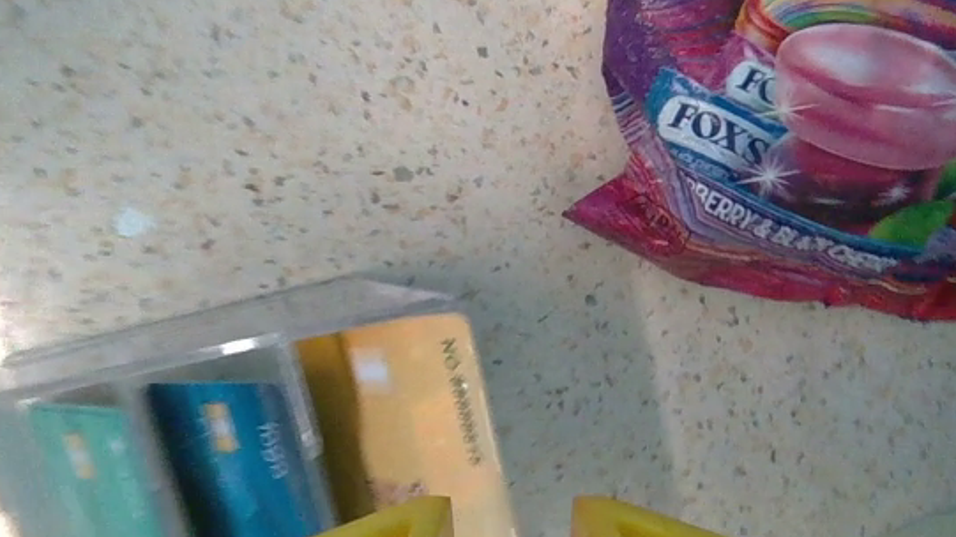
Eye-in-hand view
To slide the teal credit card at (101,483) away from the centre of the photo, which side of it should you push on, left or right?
right
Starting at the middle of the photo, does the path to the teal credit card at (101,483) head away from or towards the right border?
away from
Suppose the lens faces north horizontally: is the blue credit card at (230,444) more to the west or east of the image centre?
west
